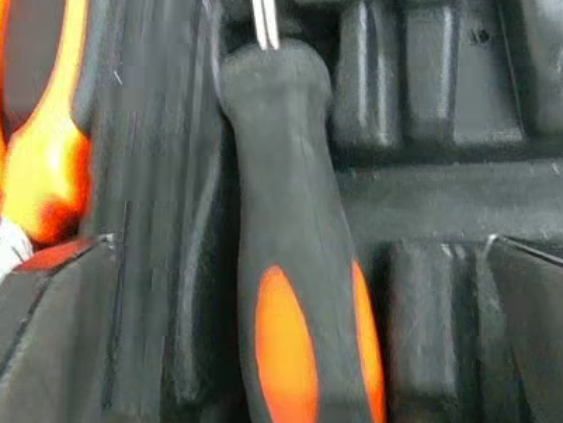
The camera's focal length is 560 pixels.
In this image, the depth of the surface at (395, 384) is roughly 10 cm.
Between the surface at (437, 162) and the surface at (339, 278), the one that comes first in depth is the surface at (339, 278).
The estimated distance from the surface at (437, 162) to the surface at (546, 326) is 4 cm.
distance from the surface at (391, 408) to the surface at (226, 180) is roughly 5 cm
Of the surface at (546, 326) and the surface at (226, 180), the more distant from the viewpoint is the surface at (226, 180).
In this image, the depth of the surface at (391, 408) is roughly 10 cm.
